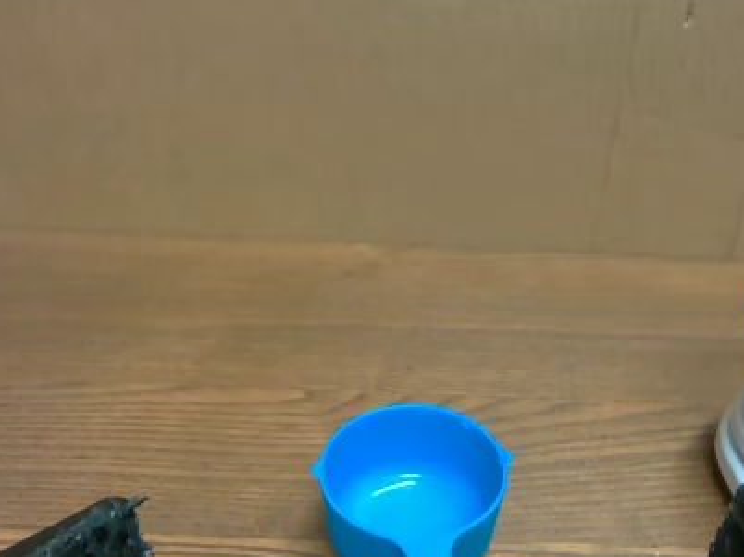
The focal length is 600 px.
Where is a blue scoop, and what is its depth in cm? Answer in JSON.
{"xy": [413, 465], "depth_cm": 32.3}
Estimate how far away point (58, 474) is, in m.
0.324
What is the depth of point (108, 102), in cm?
54.2
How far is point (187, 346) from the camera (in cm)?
43.8
